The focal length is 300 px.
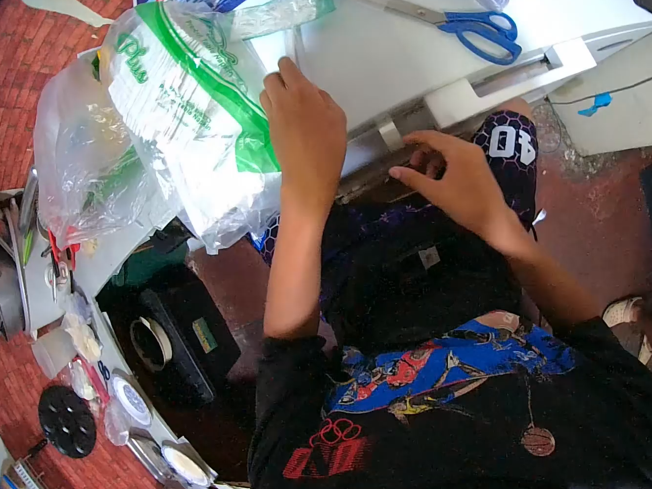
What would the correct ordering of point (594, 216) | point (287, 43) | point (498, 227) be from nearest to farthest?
point (498, 227), point (287, 43), point (594, 216)

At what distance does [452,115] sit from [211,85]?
27.2cm

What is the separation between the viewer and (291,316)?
32.8 centimetres

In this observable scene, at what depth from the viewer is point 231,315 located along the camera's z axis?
142.3 cm

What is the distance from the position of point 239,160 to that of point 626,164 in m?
1.49

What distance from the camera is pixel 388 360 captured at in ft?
1.00

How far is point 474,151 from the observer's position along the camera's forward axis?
258mm

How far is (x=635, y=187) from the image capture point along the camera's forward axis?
78.6 centimetres

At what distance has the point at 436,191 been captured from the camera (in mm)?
289

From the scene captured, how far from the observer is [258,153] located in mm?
319

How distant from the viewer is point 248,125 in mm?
314

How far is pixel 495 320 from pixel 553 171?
102.4cm

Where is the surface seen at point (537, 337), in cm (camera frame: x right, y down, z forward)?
(20.3, 9.5, 23.2)

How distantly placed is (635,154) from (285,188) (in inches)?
58.67

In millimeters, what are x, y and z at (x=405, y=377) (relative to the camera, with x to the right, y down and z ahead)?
(74, 134, 273)

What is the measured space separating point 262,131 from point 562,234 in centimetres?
122.2

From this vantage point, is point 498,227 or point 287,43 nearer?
point 498,227

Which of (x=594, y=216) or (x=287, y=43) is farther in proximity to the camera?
(x=594, y=216)

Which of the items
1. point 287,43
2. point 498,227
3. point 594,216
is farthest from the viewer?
point 594,216

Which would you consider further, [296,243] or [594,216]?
[594,216]

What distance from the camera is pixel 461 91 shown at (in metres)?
0.29

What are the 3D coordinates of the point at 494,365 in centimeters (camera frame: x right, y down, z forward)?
(14.4, 11.0, 22.0)

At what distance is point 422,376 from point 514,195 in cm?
34.6
